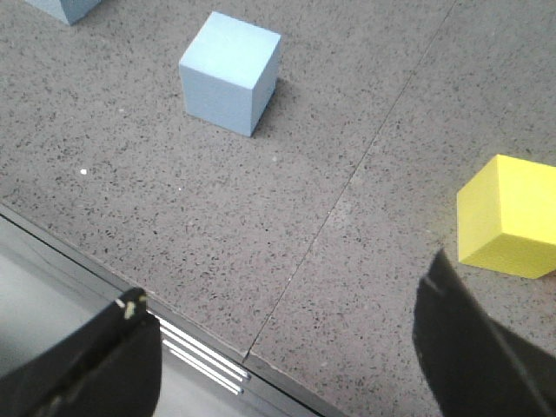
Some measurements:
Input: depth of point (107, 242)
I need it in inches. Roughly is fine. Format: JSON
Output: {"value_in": 12}
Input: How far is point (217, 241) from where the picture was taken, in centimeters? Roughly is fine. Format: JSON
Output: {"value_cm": 31}
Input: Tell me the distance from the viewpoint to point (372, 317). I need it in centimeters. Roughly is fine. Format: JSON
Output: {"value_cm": 30}
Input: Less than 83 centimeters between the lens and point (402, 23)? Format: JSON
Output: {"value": true}
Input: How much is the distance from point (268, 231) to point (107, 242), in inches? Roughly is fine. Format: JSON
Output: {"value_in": 5}
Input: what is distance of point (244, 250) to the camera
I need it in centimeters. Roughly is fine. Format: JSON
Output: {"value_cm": 31}
